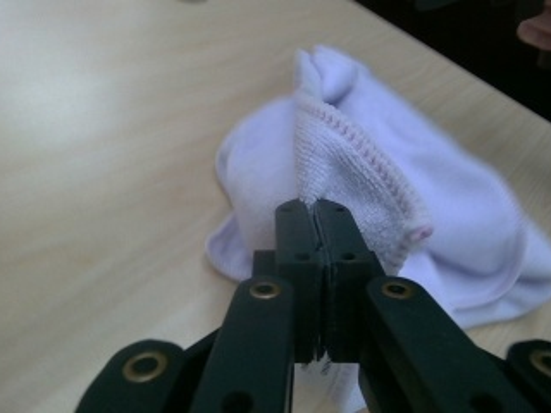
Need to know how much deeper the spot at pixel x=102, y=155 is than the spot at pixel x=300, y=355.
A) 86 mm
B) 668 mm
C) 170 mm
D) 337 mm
C)
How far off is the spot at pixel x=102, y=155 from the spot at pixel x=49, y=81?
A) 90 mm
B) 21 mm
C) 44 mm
A)
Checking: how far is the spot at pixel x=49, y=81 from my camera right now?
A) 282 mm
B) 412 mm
A)
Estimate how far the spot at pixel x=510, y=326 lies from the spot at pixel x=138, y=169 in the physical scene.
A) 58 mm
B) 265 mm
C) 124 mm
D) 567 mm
B)
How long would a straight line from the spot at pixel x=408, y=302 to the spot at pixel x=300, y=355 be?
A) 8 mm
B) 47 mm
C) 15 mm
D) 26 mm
D)
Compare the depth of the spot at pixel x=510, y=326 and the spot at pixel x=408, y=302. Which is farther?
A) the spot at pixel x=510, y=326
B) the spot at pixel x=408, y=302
A)
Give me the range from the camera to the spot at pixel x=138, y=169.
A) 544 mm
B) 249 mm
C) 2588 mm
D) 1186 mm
B)
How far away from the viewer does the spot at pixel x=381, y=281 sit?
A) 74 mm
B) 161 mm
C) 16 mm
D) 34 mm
A)
